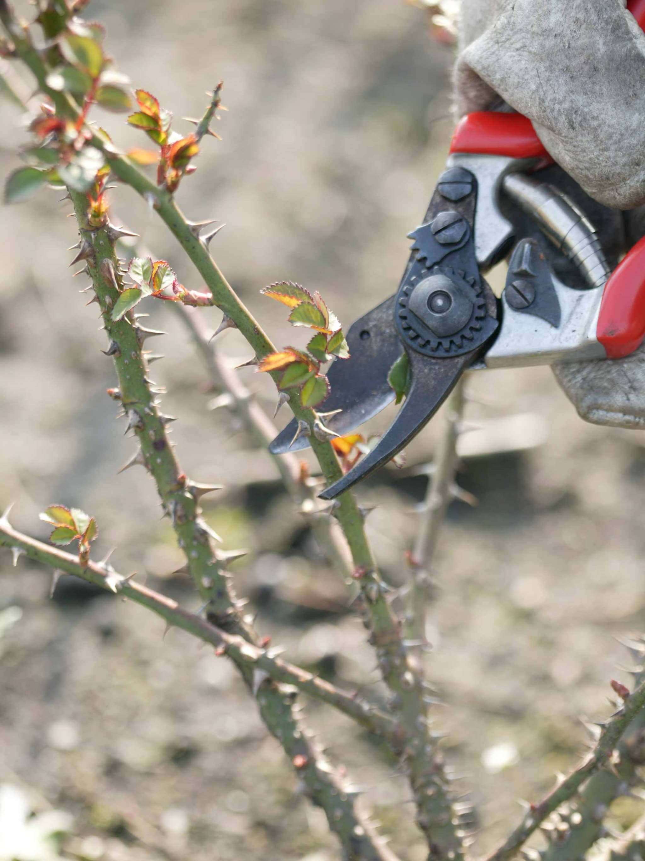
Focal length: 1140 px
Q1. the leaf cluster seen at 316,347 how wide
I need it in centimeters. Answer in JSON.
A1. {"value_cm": 2.0}

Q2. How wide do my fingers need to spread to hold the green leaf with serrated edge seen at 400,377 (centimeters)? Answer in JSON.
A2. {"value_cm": 0.6}

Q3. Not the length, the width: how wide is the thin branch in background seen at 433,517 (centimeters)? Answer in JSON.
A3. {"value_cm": 0.8}

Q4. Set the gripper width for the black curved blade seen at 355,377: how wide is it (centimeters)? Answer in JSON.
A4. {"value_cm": 1.9}

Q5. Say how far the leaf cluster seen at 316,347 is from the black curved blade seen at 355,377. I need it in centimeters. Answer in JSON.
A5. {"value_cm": 5.3}

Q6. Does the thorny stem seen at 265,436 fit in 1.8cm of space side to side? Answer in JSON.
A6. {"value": true}

